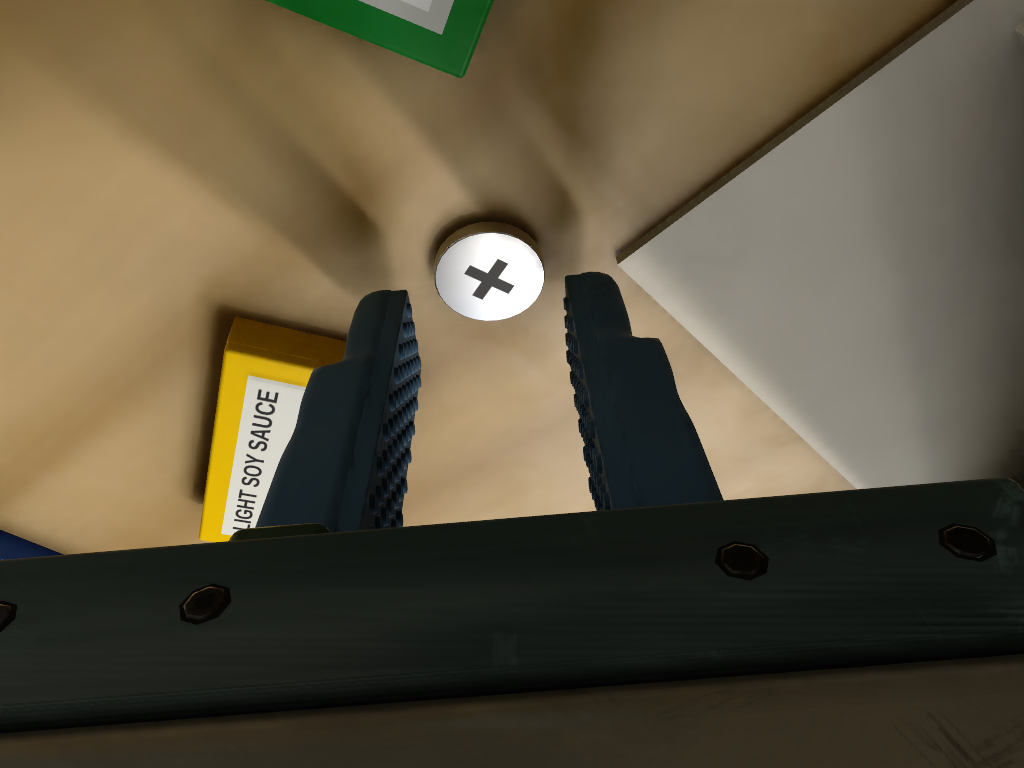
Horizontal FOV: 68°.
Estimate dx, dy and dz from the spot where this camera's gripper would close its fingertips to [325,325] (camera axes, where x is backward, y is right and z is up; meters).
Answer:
(-0.018, -0.040, 0.001)

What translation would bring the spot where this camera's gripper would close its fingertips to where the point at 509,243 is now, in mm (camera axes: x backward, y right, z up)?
(2, 4, 17)

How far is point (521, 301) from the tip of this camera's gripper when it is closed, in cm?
1.3

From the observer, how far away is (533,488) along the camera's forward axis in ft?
0.754

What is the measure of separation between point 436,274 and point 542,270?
0.076 feet

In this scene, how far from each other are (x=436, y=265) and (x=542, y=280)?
0.077ft

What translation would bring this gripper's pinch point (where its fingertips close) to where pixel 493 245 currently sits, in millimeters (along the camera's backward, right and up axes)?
(2, 1, 16)

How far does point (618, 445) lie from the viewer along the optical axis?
0.108m

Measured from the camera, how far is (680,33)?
0.451ft

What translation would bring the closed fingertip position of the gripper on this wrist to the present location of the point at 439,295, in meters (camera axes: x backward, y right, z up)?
(-0.007, -0.012, 0.007)

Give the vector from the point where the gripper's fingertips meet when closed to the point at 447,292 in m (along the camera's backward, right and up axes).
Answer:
(-0.007, -0.010, 0.007)

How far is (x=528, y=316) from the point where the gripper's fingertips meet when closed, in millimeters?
21

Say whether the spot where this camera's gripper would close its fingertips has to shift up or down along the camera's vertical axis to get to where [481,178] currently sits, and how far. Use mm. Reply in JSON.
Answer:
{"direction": "up", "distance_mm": 29}

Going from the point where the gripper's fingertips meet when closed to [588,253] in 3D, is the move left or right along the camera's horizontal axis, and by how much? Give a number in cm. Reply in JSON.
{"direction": "right", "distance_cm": 2.2}

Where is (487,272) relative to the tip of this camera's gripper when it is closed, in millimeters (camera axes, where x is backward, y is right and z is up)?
(-3, -1, 11)

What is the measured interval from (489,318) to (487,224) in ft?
0.077

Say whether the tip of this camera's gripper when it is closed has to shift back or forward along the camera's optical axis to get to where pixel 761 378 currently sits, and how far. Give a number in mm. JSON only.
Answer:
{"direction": "forward", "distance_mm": 33}

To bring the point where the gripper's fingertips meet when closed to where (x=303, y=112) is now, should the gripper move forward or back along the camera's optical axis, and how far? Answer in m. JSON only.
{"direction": "back", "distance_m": 0.019}

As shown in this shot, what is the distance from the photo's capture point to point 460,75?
0.423 ft

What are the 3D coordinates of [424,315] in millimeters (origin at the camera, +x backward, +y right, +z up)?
(-181, -21, 16)
